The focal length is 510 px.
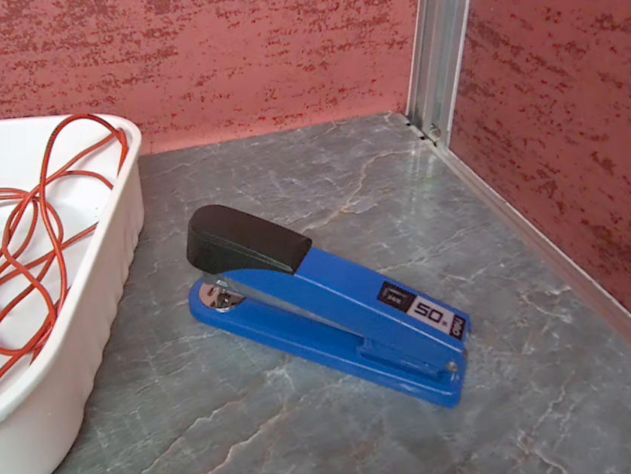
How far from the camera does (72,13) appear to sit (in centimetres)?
38.1

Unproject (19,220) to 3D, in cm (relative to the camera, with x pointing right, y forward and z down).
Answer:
(-21.0, 33.6, -1.1)

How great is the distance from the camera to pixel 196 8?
0.412 metres

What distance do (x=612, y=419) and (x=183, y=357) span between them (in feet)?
0.663

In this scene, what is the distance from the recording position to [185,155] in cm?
43.0

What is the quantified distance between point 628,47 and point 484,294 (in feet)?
0.547

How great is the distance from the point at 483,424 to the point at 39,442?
0.620ft

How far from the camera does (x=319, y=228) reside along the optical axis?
0.348 metres

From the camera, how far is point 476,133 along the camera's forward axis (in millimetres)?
486

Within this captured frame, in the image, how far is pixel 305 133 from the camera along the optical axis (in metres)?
0.454

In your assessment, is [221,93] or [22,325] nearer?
[22,325]

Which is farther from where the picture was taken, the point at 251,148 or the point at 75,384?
the point at 251,148

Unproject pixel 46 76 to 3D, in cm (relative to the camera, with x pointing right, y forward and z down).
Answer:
(-22.6, 39.9, -12.5)

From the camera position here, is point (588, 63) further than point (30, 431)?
Yes

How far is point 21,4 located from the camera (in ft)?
1.199

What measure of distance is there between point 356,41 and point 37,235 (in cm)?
32.1

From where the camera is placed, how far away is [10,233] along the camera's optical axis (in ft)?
1.039
